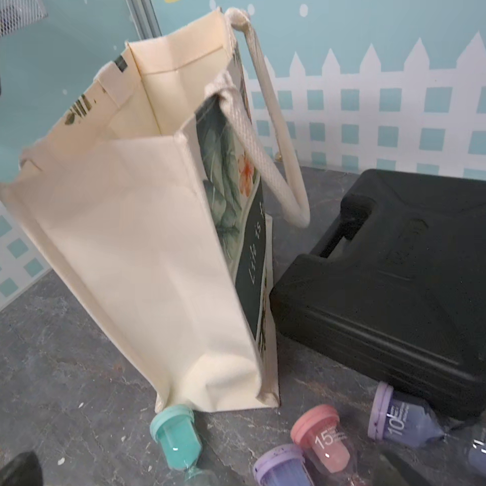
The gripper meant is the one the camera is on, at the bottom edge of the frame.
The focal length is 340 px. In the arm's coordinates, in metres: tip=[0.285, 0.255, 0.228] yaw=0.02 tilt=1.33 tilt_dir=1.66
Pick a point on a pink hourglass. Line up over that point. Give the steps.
Pink hourglass: at (324, 438)
Going straight down, the gripper lands: below the image
Gap right in the image ≈ 0.040 m
Gap up in the image ≈ 0.088 m
Image right, in the arm's axes = (cos(yaw), sin(yaw)) = (cos(0.02), sin(0.02)) = (1.000, 0.020)
Image up, in the arm's axes = (-sin(yaw), cos(yaw)) = (-0.020, 1.000)
Move = gap right × image right + gap up × image up = 0.040 × (1.000, 0.020) + 0.088 × (-0.020, 1.000) = (0.038, 0.089) m
Goal = tip + move = (0.285, 0.255) + (0.038, 0.089) = (0.323, 0.344) m
Length of the move = √(0.038² + 0.089²) = 0.097 m
Lined up before moving (within 0.02 m)? 0.097 ≥ 0.02, so no
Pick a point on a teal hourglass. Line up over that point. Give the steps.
Teal hourglass: at (177, 438)
Going straight down, the gripper lands: below the image
Gap right in the image ≈ -0.085 m
Gap up in the image ≈ 0.109 m
Image right, in the arm's axes = (cos(yaw), sin(yaw)) = (cos(0.02), sin(0.02)) = (1.000, 0.020)
Image up, in the arm's axes = (-sin(yaw), cos(yaw)) = (-0.020, 1.000)
Move = gap right × image right + gap up × image up = -0.085 × (1.000, 0.020) + 0.109 × (-0.020, 1.000) = (-0.087, 0.107) m
Goal = tip + move = (0.285, 0.255) + (-0.087, 0.107) = (0.198, 0.362) m
Length of the move = √((-0.087)² + 0.107²) = 0.138 m
Lined up before moving (within 0.02 m)? 0.138 ≥ 0.02, so no
